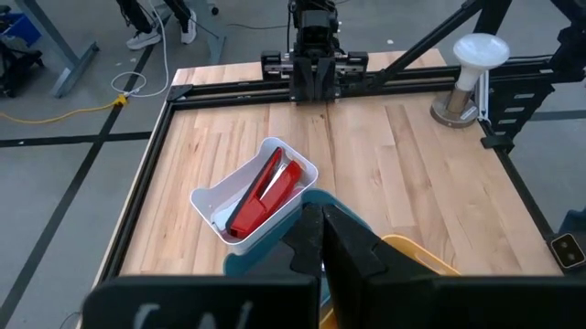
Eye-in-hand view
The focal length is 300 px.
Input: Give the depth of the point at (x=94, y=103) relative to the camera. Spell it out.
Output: Two hundred twenty-four centimetres.
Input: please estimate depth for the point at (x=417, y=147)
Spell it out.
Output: Sixty-three centimetres.
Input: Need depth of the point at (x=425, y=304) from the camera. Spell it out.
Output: Four centimetres.
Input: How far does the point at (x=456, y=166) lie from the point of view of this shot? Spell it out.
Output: Fifty-nine centimetres.
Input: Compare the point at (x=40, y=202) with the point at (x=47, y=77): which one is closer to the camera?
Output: The point at (x=40, y=202).
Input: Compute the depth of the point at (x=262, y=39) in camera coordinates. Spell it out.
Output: Two hundred fifty-nine centimetres.
